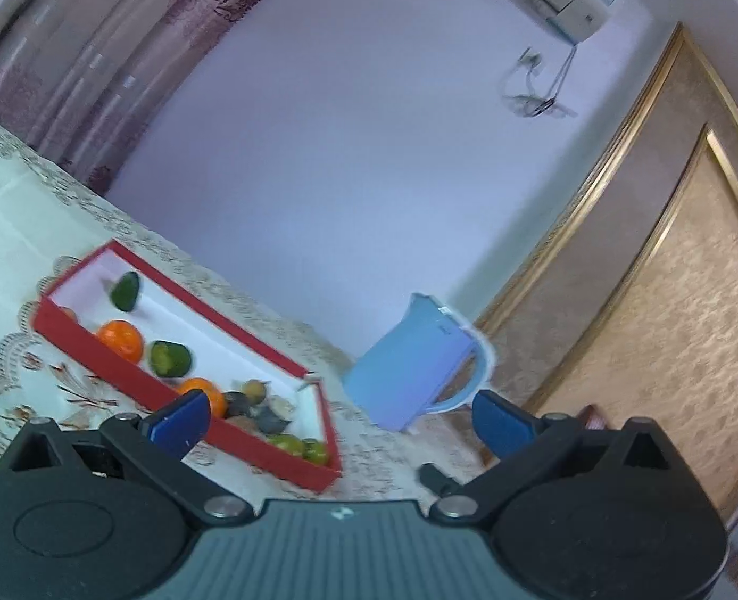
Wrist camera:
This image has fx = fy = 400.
Where along the depth axis is pixel <456, 243>, counting from the camera? (in cm) -> Somewhere near 125.8 centimetres.
Between pixel <79, 422> and pixel <449, 347>, which is at greater depth? -> pixel <449, 347>
I need to know which of pixel <140, 59> and pixel <589, 402> is farther from the camera. -> The more distant is pixel <589, 402>.
